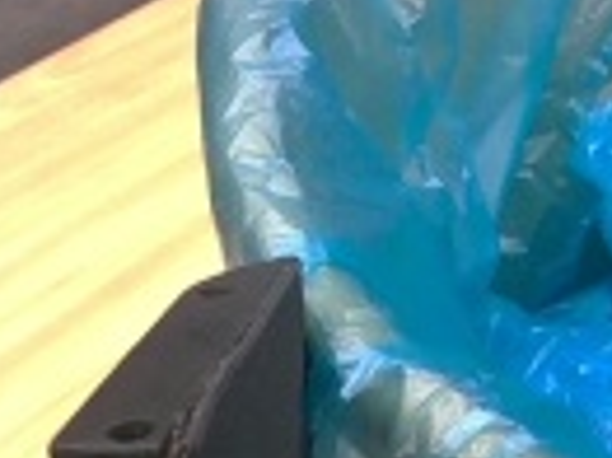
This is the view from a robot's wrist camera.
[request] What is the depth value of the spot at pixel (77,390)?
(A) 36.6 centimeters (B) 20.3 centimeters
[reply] A
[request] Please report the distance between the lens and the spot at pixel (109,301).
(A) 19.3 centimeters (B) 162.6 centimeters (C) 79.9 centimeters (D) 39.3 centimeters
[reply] D
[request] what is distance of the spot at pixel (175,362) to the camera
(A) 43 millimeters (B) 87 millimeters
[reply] B
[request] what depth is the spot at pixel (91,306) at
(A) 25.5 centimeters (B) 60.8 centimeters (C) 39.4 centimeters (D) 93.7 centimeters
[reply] C
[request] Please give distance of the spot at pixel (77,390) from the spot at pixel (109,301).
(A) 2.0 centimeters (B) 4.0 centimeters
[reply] B
